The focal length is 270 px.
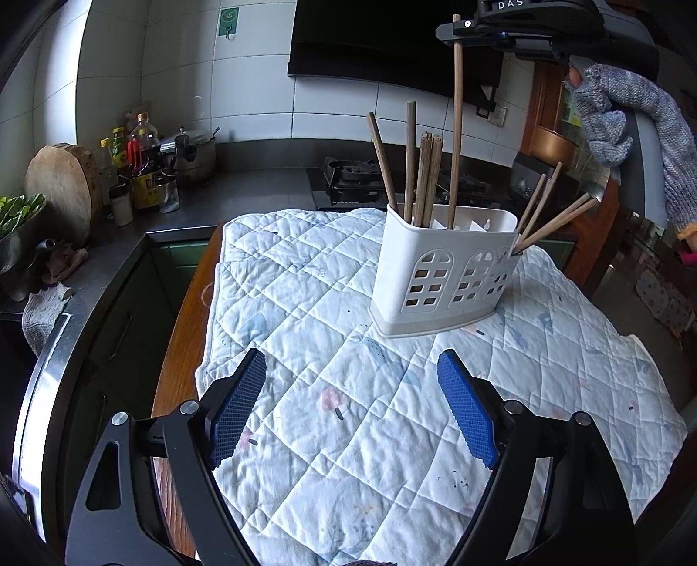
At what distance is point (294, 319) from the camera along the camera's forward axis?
0.324 meters

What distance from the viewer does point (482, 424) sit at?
7.1 cm

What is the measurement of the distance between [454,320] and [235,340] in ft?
0.889

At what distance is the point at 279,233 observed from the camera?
490 mm

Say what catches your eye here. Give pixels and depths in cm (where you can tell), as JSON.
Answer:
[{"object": "quilted mat", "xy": [331, 436], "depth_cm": 21.1}, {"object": "white caddy", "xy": [440, 279], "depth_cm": 27.2}, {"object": "chopstick", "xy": [457, 122]}]

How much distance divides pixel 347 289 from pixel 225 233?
10.97 inches

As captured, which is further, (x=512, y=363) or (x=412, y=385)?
(x=512, y=363)

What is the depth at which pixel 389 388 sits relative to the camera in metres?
0.257

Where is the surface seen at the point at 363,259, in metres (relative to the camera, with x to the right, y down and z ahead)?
(0.019, -0.037, 0.445)

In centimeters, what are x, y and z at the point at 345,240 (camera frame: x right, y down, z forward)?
(-1.2, -7.7, 49.5)

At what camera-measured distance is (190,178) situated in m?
0.732

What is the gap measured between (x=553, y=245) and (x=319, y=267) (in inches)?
37.93

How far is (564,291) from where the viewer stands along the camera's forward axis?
0.437m

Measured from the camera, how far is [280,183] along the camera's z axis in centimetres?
80.6

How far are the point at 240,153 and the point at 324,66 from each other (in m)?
0.460

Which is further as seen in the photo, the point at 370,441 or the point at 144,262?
the point at 144,262

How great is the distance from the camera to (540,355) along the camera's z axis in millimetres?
302

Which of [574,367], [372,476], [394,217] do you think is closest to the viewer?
[372,476]
